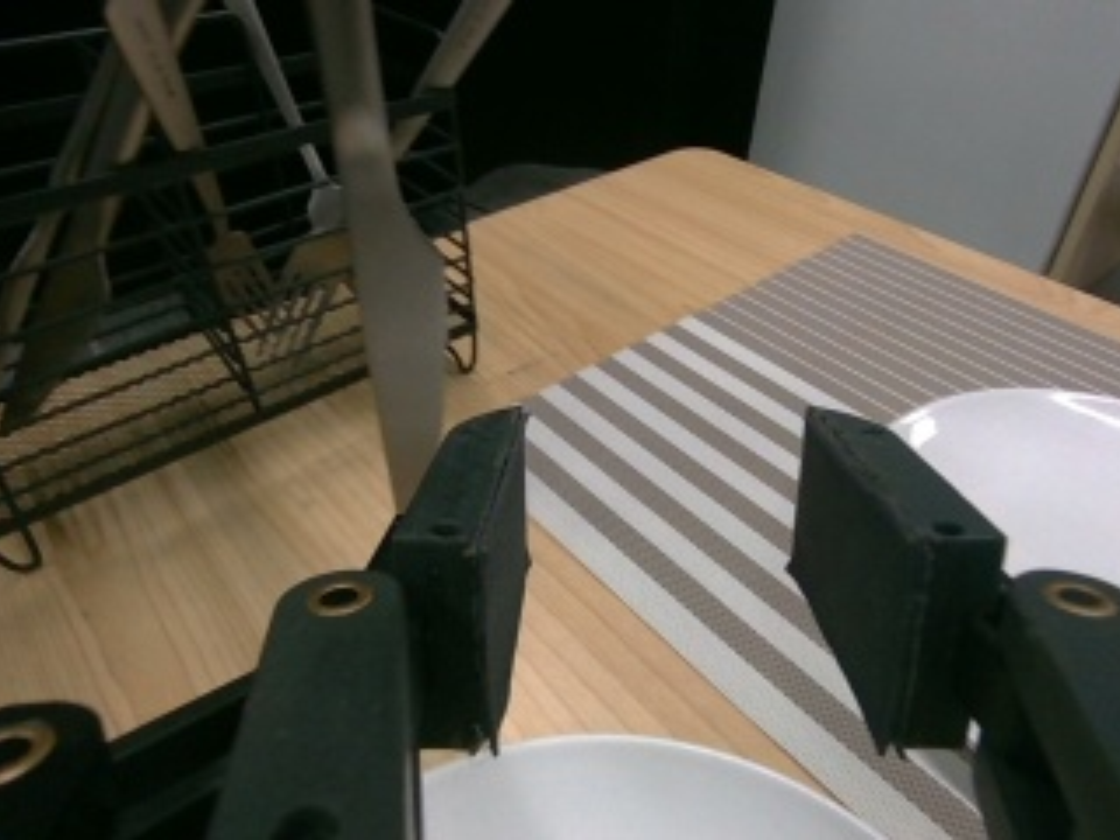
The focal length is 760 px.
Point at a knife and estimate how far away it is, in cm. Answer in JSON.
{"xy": [397, 264], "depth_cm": 17.1}
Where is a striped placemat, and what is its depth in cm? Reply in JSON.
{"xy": [862, 334], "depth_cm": 39.1}
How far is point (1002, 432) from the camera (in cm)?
31.8
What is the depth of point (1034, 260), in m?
1.421
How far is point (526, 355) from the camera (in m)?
0.376
